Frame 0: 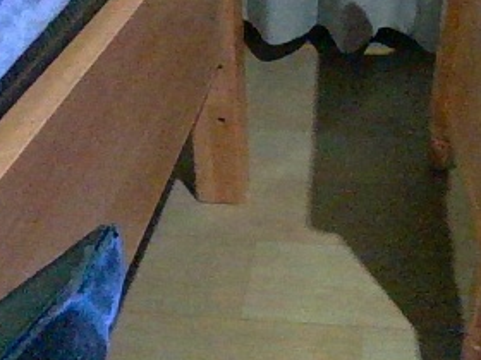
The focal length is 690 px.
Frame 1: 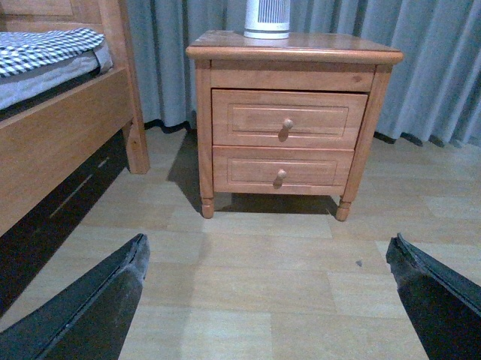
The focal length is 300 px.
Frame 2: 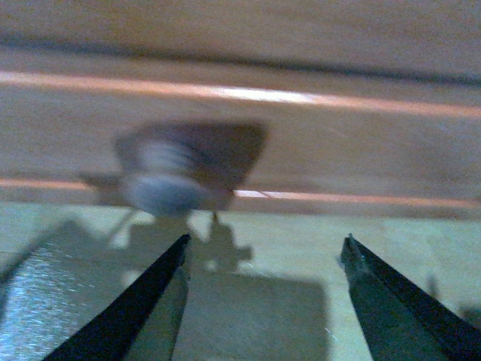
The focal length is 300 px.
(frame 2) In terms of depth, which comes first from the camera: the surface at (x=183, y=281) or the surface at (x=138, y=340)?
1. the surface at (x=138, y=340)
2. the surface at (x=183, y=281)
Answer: 1
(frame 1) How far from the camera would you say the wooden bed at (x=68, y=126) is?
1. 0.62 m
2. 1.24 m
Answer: 1
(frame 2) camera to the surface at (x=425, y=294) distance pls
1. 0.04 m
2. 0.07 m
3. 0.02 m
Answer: 2
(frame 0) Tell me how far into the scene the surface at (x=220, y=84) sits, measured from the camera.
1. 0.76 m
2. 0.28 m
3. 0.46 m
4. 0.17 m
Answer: 1
